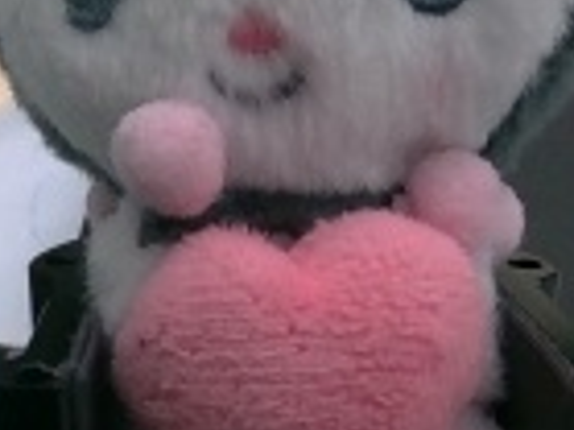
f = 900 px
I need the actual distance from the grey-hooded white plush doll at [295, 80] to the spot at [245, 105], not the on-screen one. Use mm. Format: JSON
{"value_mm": 5}
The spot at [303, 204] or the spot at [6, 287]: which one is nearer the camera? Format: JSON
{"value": "spot at [303, 204]"}
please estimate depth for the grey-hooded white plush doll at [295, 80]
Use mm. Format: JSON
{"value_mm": 79}
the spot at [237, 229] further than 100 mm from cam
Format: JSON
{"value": false}
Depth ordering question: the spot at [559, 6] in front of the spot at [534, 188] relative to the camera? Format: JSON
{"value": true}
